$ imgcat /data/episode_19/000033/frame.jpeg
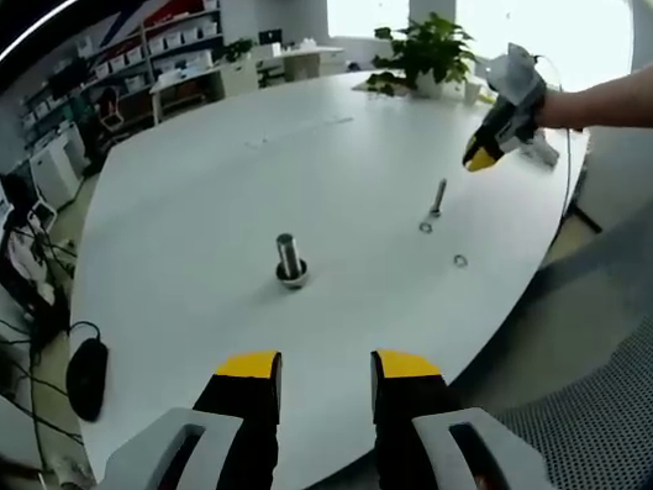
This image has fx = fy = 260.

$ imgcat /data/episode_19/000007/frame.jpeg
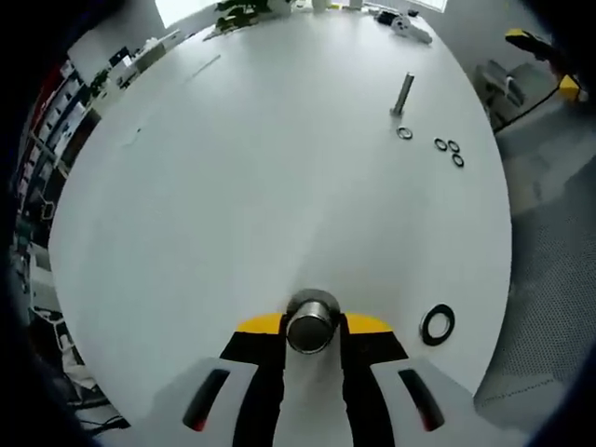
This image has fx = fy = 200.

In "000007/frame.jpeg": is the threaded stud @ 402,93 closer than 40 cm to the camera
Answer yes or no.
yes

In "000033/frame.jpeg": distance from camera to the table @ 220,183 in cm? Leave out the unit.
46.2

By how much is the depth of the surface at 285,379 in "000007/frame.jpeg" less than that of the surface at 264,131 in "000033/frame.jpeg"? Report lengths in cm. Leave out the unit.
50.7

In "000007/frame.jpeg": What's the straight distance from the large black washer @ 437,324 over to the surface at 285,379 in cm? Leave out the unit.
13.0

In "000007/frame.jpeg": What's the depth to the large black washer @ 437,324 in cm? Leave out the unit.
12.4

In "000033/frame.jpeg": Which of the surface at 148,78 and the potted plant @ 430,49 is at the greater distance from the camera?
surface at 148,78

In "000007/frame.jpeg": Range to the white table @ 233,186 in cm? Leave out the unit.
17.0

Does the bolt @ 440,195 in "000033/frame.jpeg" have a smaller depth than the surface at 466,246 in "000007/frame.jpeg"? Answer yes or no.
no

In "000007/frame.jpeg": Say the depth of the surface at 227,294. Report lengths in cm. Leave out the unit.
14.1

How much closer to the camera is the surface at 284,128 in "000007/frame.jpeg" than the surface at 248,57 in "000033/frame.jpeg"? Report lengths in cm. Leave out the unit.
218.7

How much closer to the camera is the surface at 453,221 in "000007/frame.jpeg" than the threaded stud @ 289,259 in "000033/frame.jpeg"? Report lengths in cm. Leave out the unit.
12.2

